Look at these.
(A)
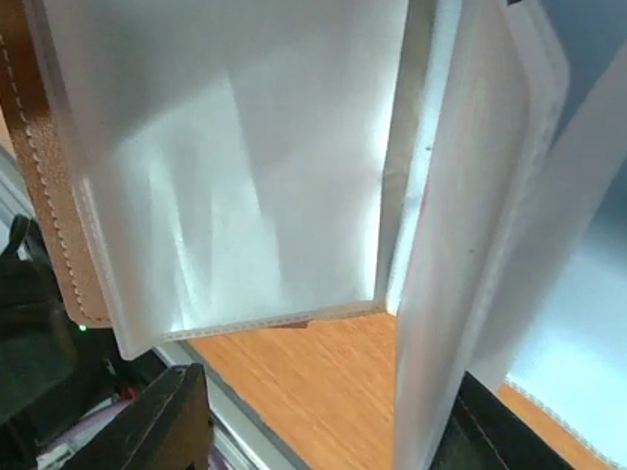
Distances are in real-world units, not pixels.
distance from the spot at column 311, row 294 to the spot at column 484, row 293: 6.2 centimeters
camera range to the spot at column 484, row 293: 8.0 centimeters
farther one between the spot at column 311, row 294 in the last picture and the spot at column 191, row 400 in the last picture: the spot at column 311, row 294 in the last picture
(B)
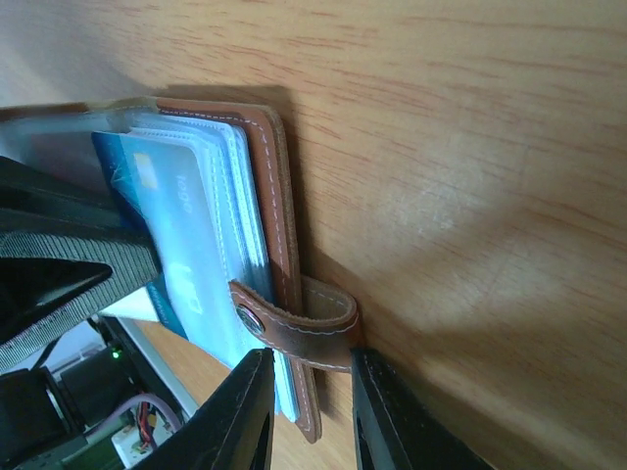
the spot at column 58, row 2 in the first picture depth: 8.8 centimeters
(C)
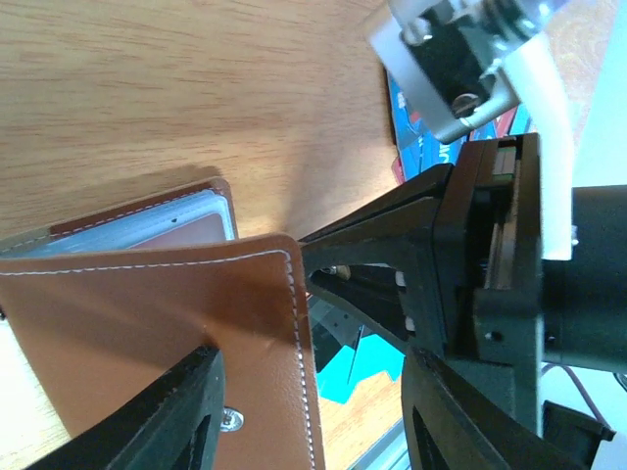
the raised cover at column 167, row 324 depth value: 9.3 centimeters
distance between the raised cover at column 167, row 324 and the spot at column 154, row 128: 6.3 centimeters
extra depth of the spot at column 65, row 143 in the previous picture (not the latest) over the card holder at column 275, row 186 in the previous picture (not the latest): 5.6 centimeters
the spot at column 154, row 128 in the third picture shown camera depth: 12.1 centimeters
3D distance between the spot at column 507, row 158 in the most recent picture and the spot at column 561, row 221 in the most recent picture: 4.4 centimeters
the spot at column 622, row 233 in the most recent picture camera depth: 9.7 centimeters
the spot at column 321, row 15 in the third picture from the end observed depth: 9.7 centimeters
